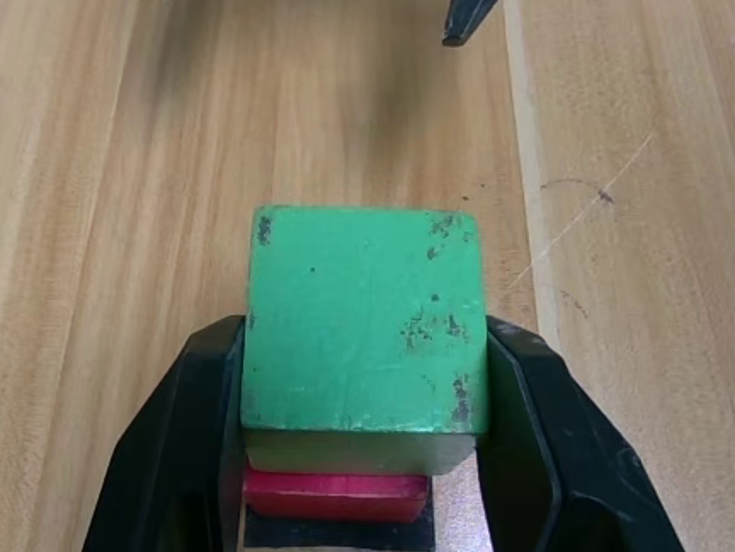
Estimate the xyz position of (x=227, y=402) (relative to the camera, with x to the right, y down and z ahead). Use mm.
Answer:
(-20, 18, 92)

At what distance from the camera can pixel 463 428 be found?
0.104 m

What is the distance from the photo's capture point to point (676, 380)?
0.619 feet

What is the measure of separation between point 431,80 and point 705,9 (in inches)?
4.32

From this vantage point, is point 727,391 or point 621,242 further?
point 621,242

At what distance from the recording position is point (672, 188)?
0.726 feet

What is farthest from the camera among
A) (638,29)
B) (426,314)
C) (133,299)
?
(638,29)

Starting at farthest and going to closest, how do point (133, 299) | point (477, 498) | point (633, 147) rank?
point (633, 147), point (133, 299), point (477, 498)

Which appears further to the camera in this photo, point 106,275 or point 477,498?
point 106,275

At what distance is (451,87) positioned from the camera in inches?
9.40

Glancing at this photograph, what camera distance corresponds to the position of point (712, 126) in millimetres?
235

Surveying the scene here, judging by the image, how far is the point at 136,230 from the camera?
8.07 inches

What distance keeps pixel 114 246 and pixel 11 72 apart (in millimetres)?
89

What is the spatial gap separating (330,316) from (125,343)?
9.8 cm

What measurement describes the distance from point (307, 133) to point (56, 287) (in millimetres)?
94

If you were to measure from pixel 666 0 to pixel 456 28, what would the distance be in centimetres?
15.6

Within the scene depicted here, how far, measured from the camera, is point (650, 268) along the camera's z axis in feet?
0.677

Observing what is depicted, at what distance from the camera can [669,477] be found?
0.175 meters

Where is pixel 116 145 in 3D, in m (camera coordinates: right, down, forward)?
(-0.084, -0.043, 0.221)

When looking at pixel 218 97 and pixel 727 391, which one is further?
pixel 218 97

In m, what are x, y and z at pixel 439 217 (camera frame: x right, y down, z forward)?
(0.012, -0.010, 0.117)

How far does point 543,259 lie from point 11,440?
15.9 centimetres

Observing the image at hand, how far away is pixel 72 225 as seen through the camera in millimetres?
205
